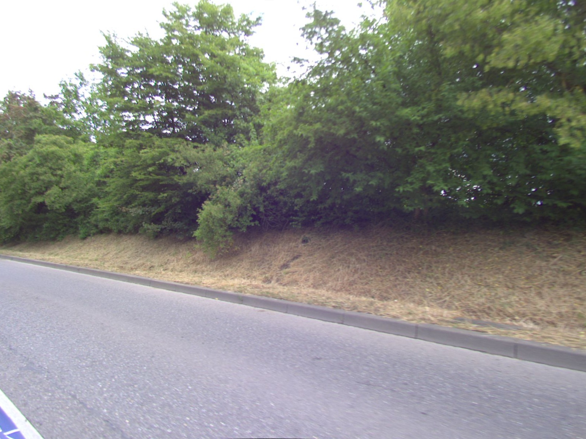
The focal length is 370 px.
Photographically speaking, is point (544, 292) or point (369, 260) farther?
point (369, 260)

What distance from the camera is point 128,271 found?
10.4 metres

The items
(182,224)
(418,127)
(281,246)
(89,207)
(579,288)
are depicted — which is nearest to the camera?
(579,288)

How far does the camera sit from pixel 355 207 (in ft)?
29.7

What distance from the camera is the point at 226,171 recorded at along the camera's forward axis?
32.0ft

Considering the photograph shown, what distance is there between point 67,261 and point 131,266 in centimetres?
283

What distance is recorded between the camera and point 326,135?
6.19 metres

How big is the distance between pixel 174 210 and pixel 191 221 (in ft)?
4.29

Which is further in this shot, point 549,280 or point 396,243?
point 396,243

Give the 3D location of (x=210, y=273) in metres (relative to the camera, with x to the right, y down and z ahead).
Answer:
(-2.12, 1.35, 9.30)

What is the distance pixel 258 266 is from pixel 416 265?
369cm

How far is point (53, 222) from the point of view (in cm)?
1815

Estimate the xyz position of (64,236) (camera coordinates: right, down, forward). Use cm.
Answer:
(-1194, 89, 1839)

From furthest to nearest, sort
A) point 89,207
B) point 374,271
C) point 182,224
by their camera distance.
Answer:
point 89,207 > point 182,224 > point 374,271

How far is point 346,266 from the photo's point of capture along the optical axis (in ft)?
25.0

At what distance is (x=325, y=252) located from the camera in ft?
27.8

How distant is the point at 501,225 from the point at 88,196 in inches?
646

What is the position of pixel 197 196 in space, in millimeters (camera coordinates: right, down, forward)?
(-3000, -692, 11289)

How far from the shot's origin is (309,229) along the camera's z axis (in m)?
9.80

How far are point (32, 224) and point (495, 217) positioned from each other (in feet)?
71.0

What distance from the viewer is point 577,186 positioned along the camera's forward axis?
6.13m

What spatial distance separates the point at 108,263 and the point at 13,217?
13.8m

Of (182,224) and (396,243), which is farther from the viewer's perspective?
(182,224)
